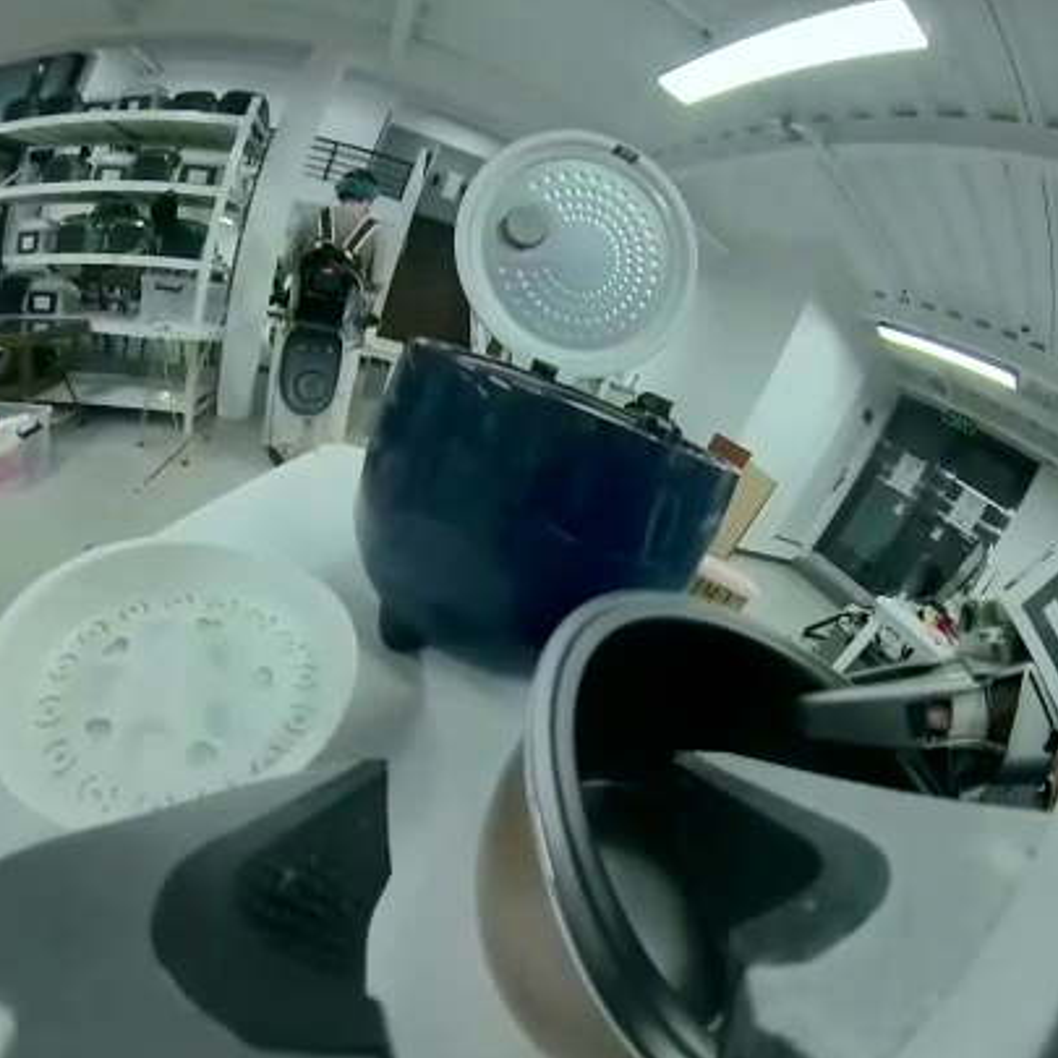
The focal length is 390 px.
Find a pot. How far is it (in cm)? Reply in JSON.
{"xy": [515, 500], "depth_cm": 19.8}
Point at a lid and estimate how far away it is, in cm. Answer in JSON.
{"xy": [576, 233], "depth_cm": 33.7}
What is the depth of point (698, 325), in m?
3.24
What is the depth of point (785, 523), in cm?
370.3
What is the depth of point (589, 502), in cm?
19.5
